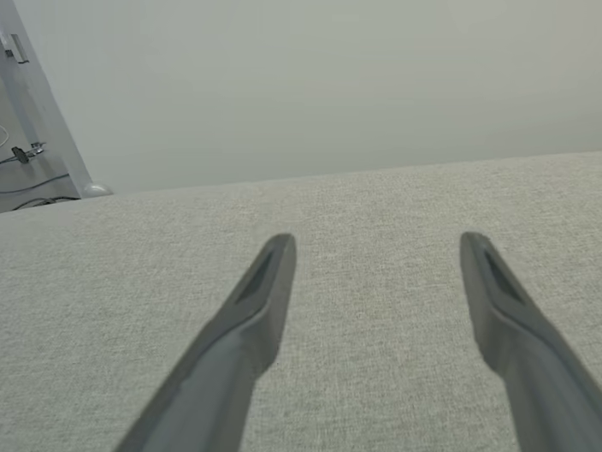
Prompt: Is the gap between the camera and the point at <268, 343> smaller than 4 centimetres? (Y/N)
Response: N.

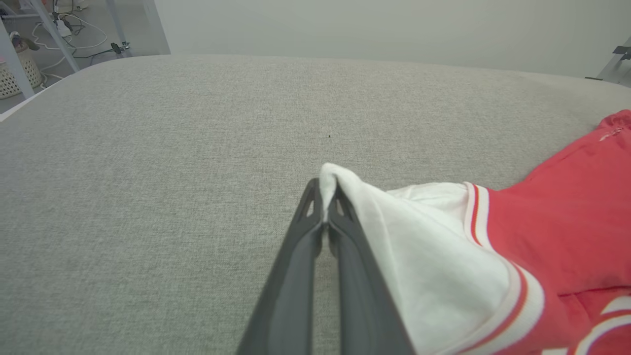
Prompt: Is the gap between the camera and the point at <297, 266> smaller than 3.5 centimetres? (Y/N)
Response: N.

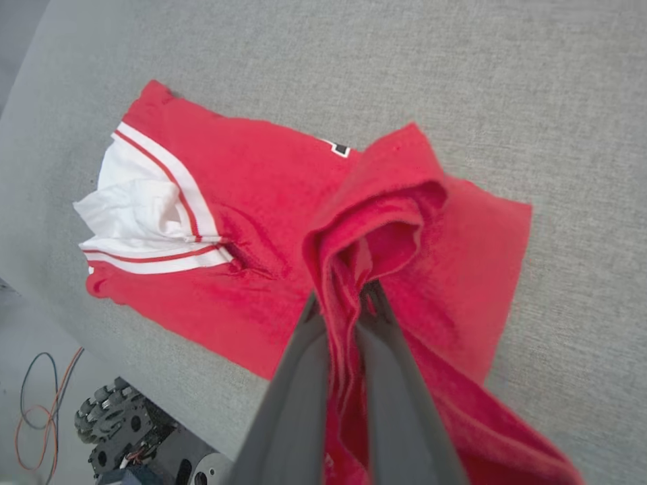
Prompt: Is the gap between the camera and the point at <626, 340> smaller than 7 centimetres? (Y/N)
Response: N.

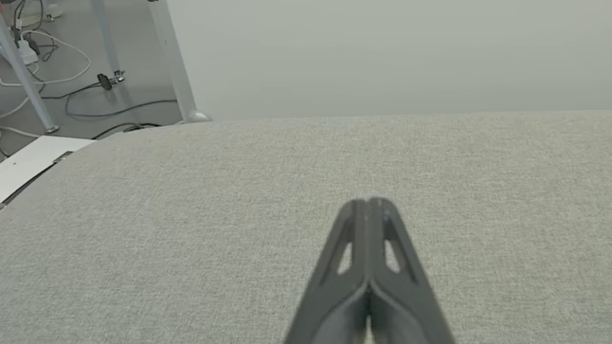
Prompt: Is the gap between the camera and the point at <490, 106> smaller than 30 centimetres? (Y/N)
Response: N.

